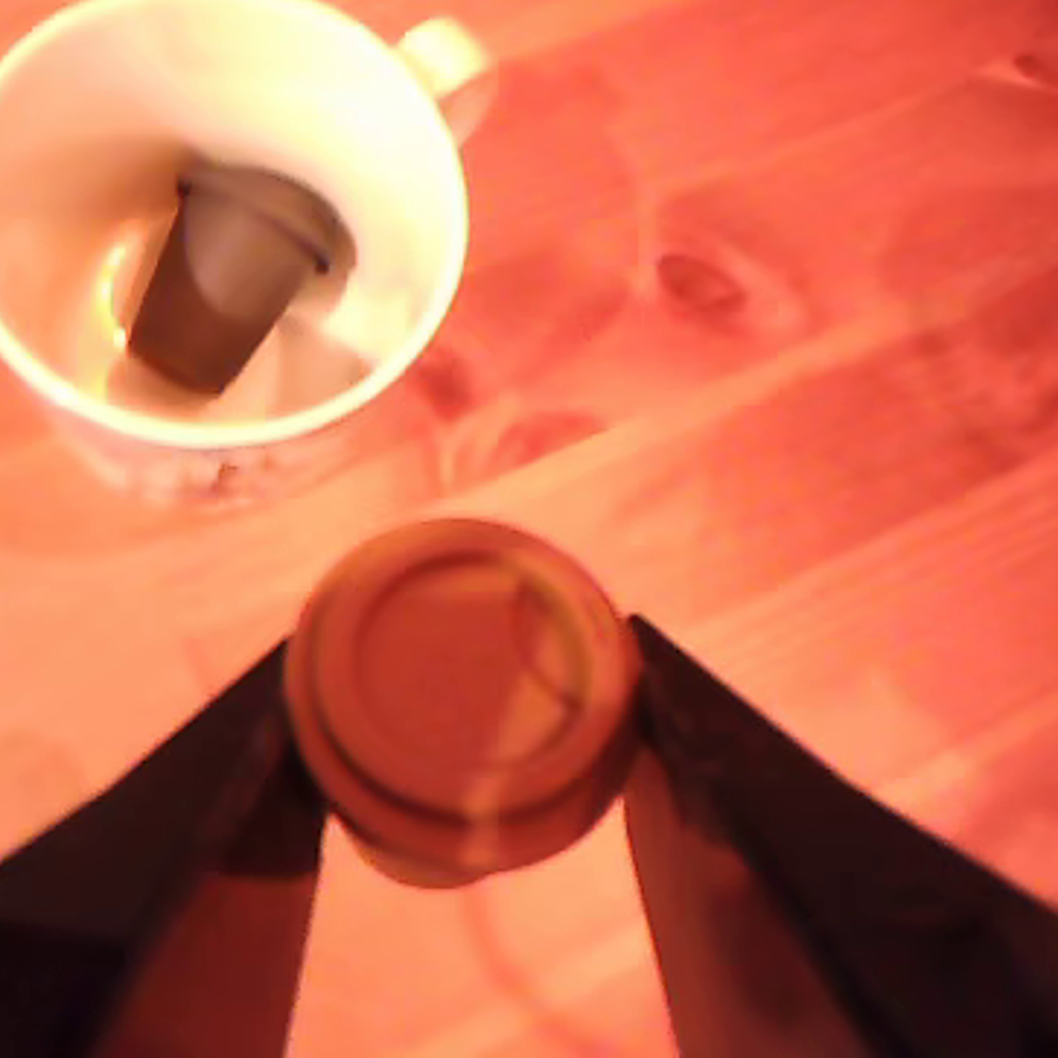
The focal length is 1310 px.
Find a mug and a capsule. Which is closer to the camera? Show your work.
Mug: at (36, 97), depth ≈ 22.1 cm
Capsule: at (467, 689), depth ≈ 10.6 cm
Comparison: 10.6 < 22.1
Closer to the camera: capsule
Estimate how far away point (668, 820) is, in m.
0.102
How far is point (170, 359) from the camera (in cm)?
26.9
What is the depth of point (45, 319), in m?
0.252
